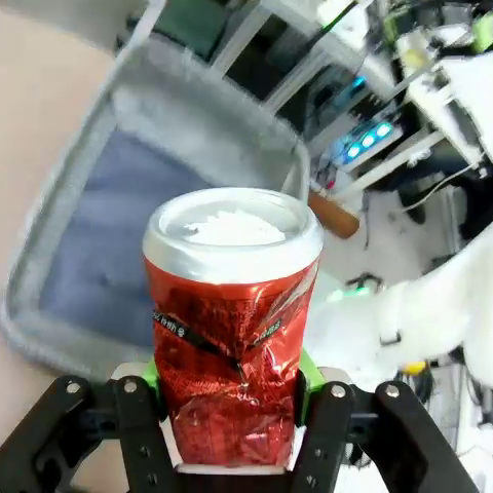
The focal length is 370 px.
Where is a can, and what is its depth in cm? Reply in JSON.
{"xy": [232, 254], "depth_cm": 9.2}
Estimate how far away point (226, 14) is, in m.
1.745
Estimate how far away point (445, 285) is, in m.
0.397
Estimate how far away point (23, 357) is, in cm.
27.9
